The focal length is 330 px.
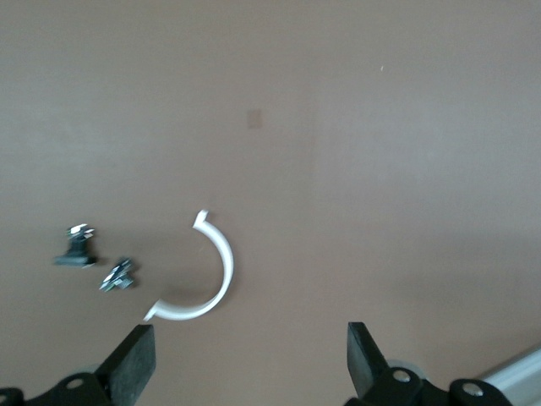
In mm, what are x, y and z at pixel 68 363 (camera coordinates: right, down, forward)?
(-339, 260, 539)

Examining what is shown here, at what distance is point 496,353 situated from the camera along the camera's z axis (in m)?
0.55

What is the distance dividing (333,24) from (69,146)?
1.487ft

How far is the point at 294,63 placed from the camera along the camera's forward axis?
0.51 m

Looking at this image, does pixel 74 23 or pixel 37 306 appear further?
pixel 37 306

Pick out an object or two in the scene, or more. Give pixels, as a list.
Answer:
- half ring (227,264)

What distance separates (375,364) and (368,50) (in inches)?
19.83

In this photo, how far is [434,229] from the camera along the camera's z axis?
20.88 inches

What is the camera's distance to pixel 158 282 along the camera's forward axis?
0.53 m

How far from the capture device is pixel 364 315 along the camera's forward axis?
54.1 centimetres

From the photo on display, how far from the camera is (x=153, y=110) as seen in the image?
50.8cm

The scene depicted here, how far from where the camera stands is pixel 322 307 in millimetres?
539

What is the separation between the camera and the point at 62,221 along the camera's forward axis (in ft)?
1.71

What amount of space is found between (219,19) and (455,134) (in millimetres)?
410

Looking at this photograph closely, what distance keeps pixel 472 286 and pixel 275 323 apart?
1.090 ft

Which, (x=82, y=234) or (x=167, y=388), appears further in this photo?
(x=167, y=388)

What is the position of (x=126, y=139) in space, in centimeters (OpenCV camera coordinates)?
(-23.0, -10.5, 51.2)

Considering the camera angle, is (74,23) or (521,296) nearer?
(74,23)
